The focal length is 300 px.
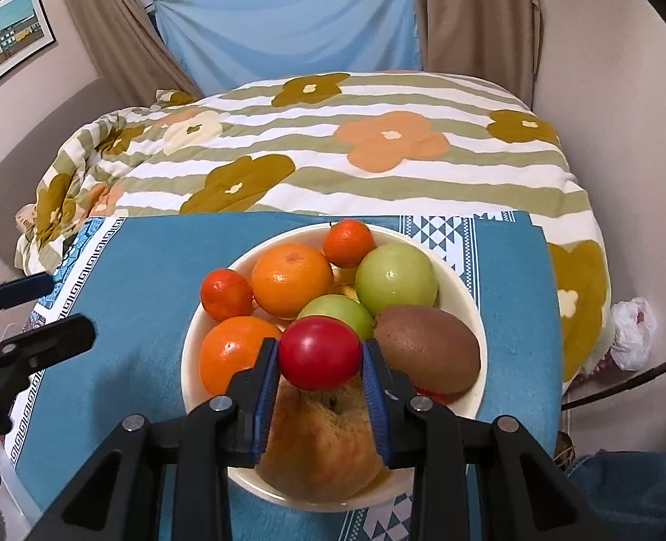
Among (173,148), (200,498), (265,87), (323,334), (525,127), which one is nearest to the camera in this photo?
(200,498)

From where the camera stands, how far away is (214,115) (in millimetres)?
897

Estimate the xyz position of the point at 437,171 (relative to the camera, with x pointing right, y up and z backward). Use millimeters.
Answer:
(219, 204, -561)

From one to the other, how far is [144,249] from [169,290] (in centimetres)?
8.9

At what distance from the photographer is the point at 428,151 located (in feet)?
1.974

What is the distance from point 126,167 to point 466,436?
117.8 centimetres

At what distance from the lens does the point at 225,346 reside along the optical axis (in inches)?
6.08

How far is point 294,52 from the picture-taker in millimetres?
1092

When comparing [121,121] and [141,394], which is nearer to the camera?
[141,394]

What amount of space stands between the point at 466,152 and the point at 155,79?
1.616 meters

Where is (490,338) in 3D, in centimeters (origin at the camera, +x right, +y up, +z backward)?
(11.0, -4.7, -18.1)

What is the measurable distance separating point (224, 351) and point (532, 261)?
240 mm

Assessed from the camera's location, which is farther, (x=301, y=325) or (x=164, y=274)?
(x=164, y=274)

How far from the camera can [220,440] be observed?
0.195 ft

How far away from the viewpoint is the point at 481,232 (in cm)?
23.2

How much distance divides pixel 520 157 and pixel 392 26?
912 mm

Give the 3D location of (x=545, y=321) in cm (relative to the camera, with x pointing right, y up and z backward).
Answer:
(15.9, -3.7, -17.6)

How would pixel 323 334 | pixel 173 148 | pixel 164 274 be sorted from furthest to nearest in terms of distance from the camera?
pixel 173 148 → pixel 164 274 → pixel 323 334

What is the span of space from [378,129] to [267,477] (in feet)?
2.405

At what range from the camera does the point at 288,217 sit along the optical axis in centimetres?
29.0

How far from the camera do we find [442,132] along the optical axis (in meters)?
0.637

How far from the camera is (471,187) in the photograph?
517mm

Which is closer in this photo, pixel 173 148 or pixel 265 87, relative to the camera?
pixel 173 148
